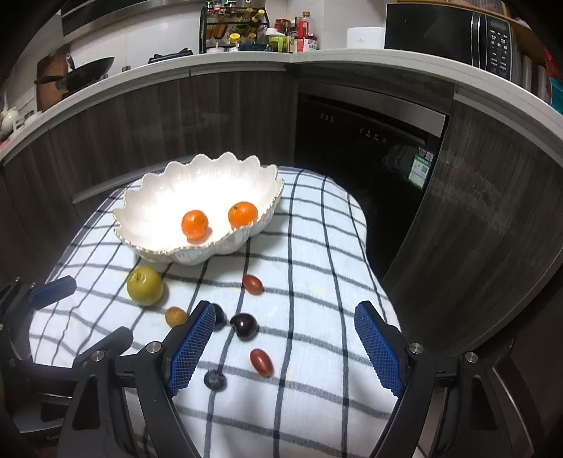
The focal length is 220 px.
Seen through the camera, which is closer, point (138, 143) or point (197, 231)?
point (197, 231)

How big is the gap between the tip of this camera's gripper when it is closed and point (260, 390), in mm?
110

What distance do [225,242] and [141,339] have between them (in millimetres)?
155

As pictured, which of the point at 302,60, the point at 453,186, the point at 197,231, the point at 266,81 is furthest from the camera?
the point at 266,81

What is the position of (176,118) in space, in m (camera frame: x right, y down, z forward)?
(-0.381, -0.435, 0.600)

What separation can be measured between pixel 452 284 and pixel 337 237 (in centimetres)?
30.8

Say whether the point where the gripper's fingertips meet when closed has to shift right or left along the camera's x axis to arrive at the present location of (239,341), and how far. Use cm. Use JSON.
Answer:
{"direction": "left", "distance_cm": 4.9}

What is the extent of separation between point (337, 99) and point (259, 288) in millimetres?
582

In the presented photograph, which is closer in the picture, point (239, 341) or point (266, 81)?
point (239, 341)

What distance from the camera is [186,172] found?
400 mm

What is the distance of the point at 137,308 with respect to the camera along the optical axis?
0.723 ft

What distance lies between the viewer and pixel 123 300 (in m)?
0.226

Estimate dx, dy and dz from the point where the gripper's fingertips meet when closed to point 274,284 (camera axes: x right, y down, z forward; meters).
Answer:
(-0.013, 0.015, 0.134)

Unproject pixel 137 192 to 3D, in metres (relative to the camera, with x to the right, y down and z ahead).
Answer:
(-0.273, -0.093, 0.328)

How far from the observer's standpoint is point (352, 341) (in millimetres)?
202

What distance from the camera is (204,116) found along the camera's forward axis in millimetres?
643

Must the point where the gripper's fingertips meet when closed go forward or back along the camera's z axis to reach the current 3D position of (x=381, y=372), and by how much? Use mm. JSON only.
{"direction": "back", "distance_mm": 55}

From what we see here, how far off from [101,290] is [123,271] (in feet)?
0.159

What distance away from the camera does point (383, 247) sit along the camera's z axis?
0.572 meters

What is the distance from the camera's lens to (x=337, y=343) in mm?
202

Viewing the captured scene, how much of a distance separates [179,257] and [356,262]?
0.745ft

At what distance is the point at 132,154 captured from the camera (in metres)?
0.597

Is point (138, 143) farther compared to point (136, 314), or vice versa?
point (138, 143)

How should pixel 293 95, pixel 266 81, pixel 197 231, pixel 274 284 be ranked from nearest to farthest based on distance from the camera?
pixel 274 284, pixel 197 231, pixel 266 81, pixel 293 95

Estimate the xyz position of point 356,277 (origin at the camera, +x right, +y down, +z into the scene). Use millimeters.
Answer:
(93, 44, 267)

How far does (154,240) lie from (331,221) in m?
0.293

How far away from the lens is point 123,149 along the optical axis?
1.855 feet
